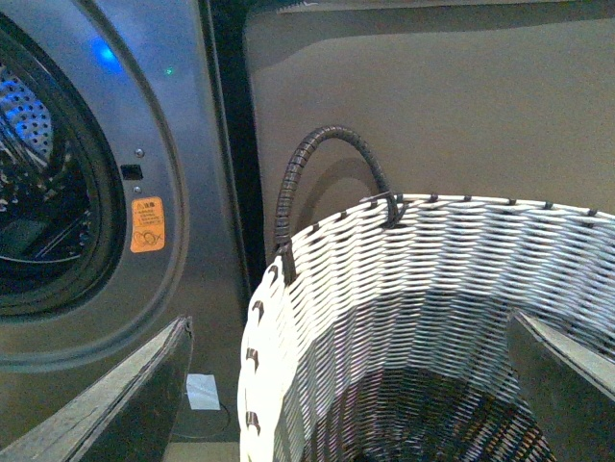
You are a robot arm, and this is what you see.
Query: What's the z-distance of the white basket at (404, 290) from the camera? Answer in a sentence.
Result: The z-distance from the camera to the white basket at (404, 290) is 44 centimeters.
Query: When you look at this picture and think about how far things are from the camera, which would you say is nearer, the spot at pixel (191, 194) or the spot at pixel (106, 36)? Answer in a sentence.
Result: Between the spot at pixel (191, 194) and the spot at pixel (106, 36), the lens is nearest to the spot at pixel (106, 36).
Query: Looking at this photo, what's the depth of the spot at pixel (476, 426)? Answer in a sentence.
Result: The camera sees the spot at pixel (476, 426) at a depth of 51 centimeters.
Query: Estimate depth: the spot at pixel (560, 190). Answer in a sentence.
Result: Judging by eye, the spot at pixel (560, 190) is 38 centimeters from the camera.
Query: Work out how far the spot at pixel (310, 202) is from the camera's viewpoint. Answer in a sentence.
Result: Seen from the camera, the spot at pixel (310, 202) lies at a depth of 40 centimeters.
Query: depth from camera for the spot at pixel (357, 130)
Answer in a sentence.
Result: From where the picture was taken, the spot at pixel (357, 130) is about 36 centimeters away.
